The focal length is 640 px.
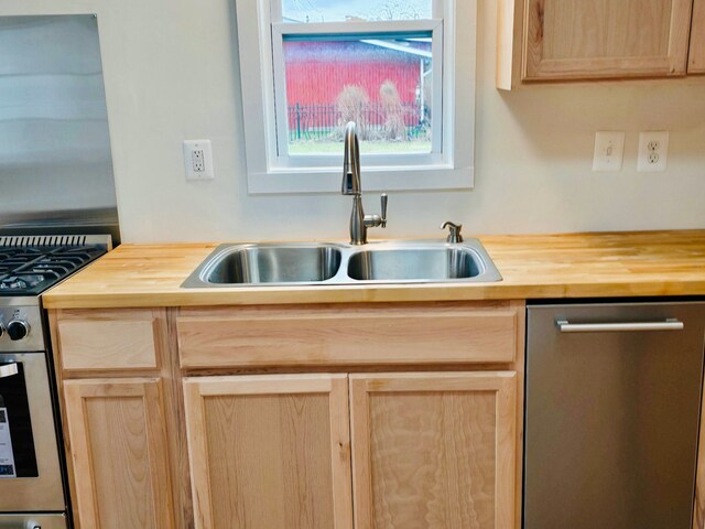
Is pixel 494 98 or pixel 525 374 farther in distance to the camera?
pixel 494 98

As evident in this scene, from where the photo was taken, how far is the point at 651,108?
6.48 ft

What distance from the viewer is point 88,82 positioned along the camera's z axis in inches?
77.5

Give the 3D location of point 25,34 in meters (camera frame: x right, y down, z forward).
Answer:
(-0.99, -0.70, 1.95)

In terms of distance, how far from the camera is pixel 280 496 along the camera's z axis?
5.38ft

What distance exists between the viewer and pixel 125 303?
1529 millimetres

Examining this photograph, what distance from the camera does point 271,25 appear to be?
198 centimetres

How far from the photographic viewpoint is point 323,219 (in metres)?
2.07

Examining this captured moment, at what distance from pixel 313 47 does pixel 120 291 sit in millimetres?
986

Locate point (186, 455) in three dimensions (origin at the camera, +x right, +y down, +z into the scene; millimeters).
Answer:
(-421, 486, 1628)

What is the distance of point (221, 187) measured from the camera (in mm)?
2051

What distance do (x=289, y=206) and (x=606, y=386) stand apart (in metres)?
1.08

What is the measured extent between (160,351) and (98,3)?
1094 millimetres

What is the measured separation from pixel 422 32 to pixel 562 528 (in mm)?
1476

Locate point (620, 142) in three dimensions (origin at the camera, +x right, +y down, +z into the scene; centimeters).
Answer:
(84, -38, 200)

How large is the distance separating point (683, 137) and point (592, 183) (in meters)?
0.31

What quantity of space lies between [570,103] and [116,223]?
1484 mm

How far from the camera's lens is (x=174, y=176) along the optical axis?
2.04 m

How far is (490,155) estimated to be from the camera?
2.01 m

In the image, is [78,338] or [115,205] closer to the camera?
[78,338]

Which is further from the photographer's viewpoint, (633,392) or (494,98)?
(494,98)
